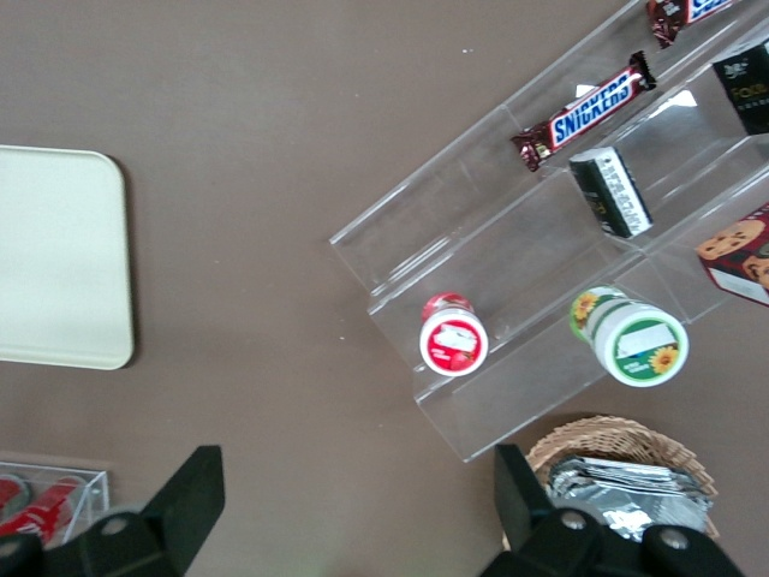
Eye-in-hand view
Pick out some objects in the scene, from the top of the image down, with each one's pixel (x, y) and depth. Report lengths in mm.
1. Snickers candy bar: [538, 142], 462 mm
2. small black box: [609, 189], 376 mm
3. clear plastic bin: [474, 221], 524 mm
4. red cookie box: [735, 259], 328 mm
5. white tray: [65, 297], 570 mm
6. white red round container: [453, 341], 378 mm
7. white green sunflower container: [641, 344], 307 mm
8. wicker basket: [603, 436], 530 mm
9. silver foil package: [630, 498], 493 mm
10. clear plastic bin: [94, 503], 623 mm
11. red soda can: [52, 511], 568 mm

